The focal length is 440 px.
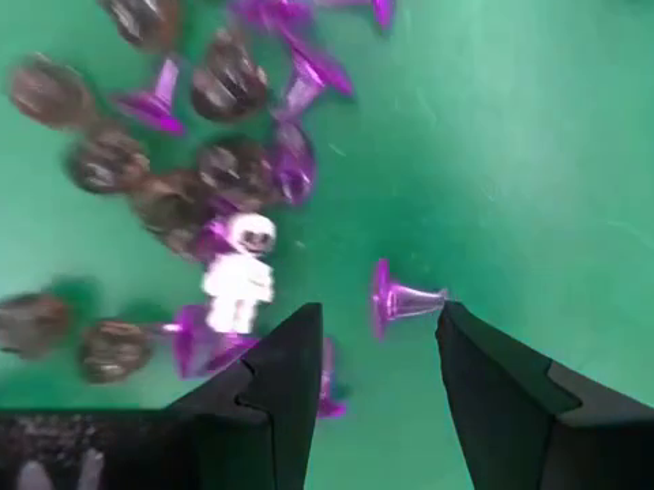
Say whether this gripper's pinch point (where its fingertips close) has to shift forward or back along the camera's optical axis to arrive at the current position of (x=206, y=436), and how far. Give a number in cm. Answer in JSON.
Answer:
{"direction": "back", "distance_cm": 7.1}

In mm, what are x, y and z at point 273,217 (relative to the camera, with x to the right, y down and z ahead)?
(-15, -8, 125)

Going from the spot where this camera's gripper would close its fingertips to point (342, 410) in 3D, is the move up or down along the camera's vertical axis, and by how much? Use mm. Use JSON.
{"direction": "down", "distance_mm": 32}

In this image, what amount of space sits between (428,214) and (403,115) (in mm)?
27

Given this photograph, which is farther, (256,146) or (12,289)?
(12,289)

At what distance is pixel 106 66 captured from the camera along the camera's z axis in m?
0.128

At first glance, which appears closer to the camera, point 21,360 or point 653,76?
point 653,76

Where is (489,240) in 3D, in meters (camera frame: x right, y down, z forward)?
(0.044, -0.001, 0.119)

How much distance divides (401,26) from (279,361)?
90 millimetres

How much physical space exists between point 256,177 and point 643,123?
0.325ft

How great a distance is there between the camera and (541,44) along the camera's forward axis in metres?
0.109

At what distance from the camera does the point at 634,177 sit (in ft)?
0.365

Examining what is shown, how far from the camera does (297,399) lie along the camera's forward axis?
0.074m

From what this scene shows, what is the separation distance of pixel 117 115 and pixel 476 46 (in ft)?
0.330

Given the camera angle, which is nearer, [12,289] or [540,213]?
[540,213]

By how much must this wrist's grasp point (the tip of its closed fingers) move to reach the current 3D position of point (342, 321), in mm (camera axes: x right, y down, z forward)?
(-8, 4, 21)

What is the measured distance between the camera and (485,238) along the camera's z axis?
0.392ft

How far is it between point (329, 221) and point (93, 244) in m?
0.075

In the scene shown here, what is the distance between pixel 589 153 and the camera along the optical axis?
11.2cm

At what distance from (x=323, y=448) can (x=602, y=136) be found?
11.9 cm

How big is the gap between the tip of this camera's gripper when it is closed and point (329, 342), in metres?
0.027

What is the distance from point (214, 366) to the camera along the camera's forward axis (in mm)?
134

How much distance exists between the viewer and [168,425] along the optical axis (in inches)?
1.38

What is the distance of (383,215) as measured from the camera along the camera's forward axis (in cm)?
12.2

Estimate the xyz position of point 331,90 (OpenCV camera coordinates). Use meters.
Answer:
(0.001, -0.041, 0.118)
